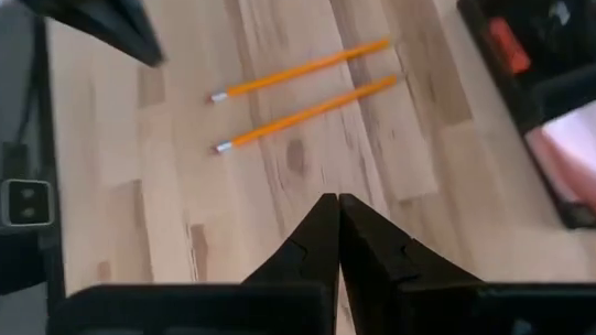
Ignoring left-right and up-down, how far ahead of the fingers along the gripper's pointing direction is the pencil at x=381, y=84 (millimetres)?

213 millimetres

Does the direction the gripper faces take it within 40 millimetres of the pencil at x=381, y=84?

No

